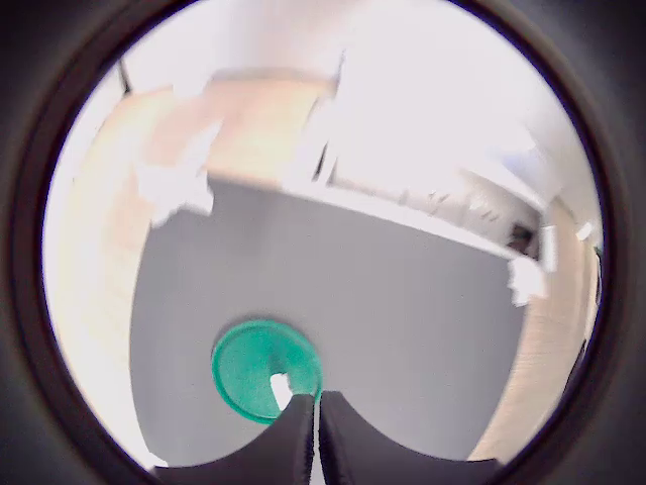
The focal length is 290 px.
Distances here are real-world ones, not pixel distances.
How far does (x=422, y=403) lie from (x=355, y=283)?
0.126 m

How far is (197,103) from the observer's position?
0.249 meters

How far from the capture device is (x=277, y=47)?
0.190 meters

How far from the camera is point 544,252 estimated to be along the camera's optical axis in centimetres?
24.2

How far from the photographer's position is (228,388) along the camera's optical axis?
18.7 centimetres

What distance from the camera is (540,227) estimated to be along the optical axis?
0.255 meters

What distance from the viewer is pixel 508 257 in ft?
0.758

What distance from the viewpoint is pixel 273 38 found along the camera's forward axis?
0.176m

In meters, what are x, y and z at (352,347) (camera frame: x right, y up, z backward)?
(0.020, -0.073, -0.205)

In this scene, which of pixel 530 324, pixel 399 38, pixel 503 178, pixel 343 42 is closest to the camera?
pixel 399 38

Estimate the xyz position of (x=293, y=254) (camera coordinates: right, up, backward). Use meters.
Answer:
(-0.025, -0.003, -0.218)

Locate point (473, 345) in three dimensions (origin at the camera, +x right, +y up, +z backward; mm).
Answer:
(134, -86, -209)

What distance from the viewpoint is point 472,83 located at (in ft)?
0.540

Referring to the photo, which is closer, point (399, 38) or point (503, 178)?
point (399, 38)

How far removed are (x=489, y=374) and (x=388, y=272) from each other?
0.514 feet

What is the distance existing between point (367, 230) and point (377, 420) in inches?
6.36

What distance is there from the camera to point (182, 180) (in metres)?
0.226

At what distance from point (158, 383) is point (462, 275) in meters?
0.297

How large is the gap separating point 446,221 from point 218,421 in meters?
0.275

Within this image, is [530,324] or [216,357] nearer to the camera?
[216,357]

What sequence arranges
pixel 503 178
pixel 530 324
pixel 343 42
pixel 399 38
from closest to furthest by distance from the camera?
1. pixel 399 38
2. pixel 343 42
3. pixel 530 324
4. pixel 503 178

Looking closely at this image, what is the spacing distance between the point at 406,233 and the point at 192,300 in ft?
0.600

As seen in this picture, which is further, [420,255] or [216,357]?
[420,255]
